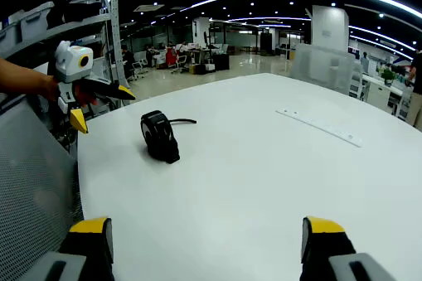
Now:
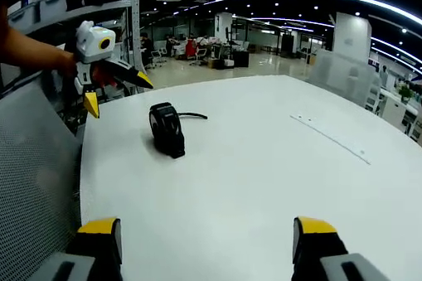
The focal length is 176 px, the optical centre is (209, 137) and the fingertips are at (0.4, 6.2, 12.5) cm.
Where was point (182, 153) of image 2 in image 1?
[177, 157]
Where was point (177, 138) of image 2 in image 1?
[171, 143]
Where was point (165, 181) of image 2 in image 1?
[161, 187]
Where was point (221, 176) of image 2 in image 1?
[217, 175]
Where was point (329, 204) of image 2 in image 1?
[326, 193]
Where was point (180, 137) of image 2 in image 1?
[173, 142]
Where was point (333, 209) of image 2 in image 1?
[331, 198]
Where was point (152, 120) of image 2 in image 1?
[144, 129]
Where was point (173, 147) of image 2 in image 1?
[167, 153]
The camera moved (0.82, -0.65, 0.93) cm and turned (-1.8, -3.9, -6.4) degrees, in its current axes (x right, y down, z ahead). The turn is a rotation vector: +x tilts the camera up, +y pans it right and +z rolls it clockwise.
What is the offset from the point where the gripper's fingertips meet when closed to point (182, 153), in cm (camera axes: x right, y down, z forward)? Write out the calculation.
Match in image 1: (177, 157)
Lens distortion: small
Corrected for the turn = (177, 157) rotated by (1.8, 3.9, 6.4) degrees = (188, 148)
Shift in x = 188 - 182 = 6 px, too small to triangulate
Depth by eye: about 33.2 cm
Right of the camera = (x - centre x) * depth / focal length = (182 - 209) * 33.2 / 176 = -5.1 cm
Down from the camera = (y - centre y) * depth / focal length = (153 - 137) * 33.2 / 176 = 3.0 cm
Offset = (right, down, depth) - fingertips = (-5.1, 3.0, 33.2) - (0.4, 6.2, 12.5) = (-5.5, -3.2, 20.7) cm
If I closed now, would that point be between the fingertips? no
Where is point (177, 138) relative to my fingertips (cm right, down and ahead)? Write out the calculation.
Match in image 1: (171, 143)
Lens distortion: small
Corrected for the turn = (171, 143) rotated by (1.8, 3.9, 6.4) degrees = (183, 134)
Shift in x = 183 - 177 = 6 px, too small to triangulate
Depth by eye: about 32.7 cm
Right of the camera = (x - centre x) * depth / focal length = (177 - 209) * 32.7 / 176 = -5.9 cm
Down from the camera = (y - centre y) * depth / focal length = (138 - 137) * 32.7 / 176 = 0.2 cm
Offset = (right, down, depth) - fingertips = (-5.9, 0.2, 32.7) - (0.4, 6.2, 12.5) = (-6.3, -6.0, 20.2) cm
If I closed now, would that point be between the fingertips? no
